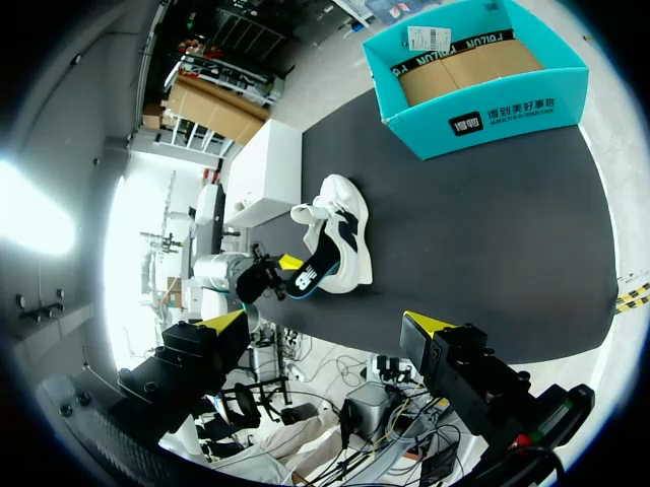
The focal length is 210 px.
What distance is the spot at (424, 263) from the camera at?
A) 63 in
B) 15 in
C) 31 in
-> B)
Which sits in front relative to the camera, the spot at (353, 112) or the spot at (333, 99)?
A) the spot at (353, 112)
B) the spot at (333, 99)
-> A)
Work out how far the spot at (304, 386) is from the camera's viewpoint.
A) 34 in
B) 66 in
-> B)
